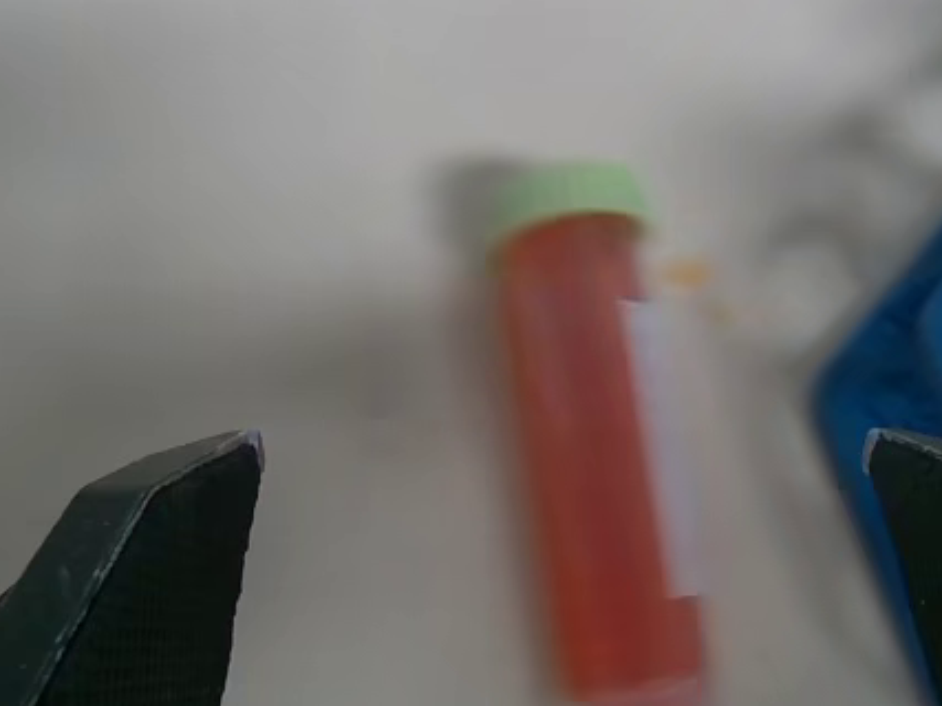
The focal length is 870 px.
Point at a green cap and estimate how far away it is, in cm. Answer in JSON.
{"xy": [557, 190], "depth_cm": 17.4}
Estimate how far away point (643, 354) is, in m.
0.170
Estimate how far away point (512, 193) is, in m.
0.175
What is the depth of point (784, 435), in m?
0.192
